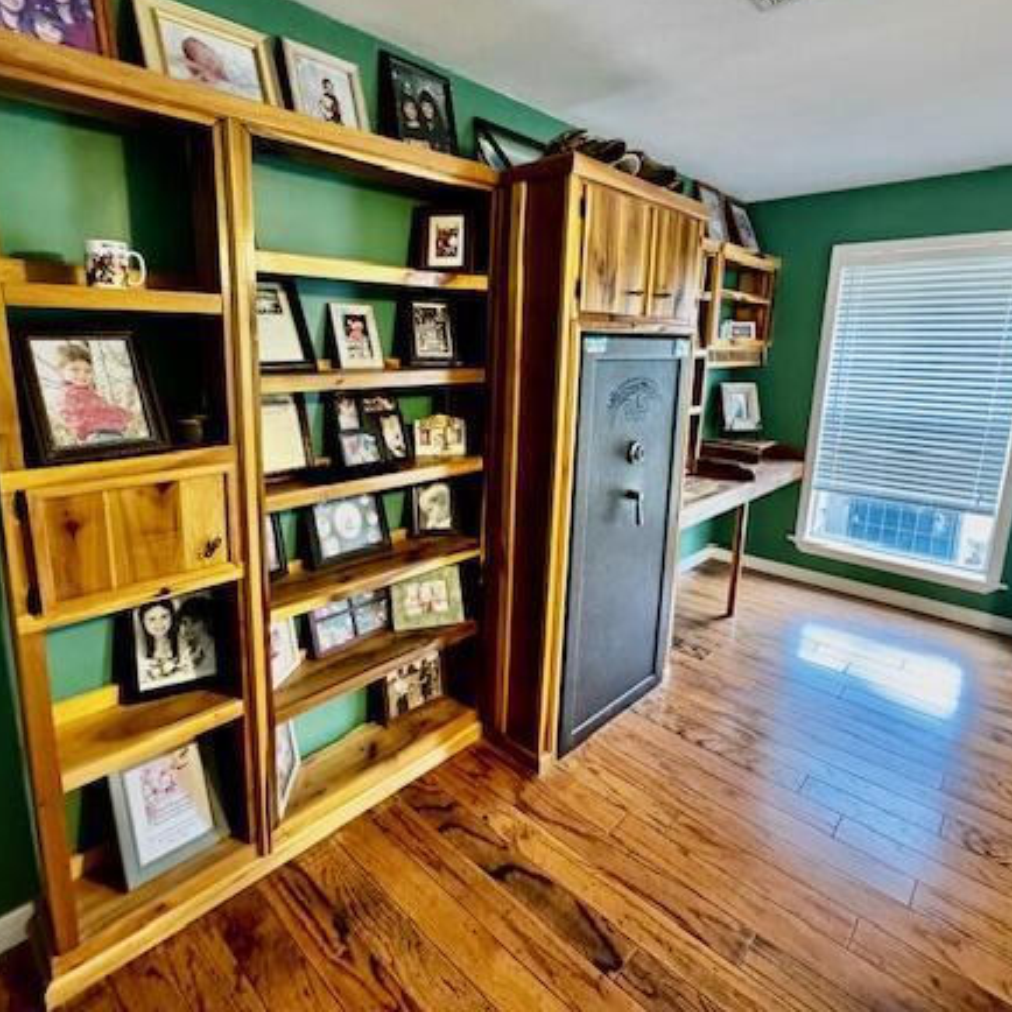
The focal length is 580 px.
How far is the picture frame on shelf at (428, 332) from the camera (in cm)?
193.4
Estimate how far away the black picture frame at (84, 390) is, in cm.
118.9
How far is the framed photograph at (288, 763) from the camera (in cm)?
172.6
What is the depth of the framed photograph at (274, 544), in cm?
169.6
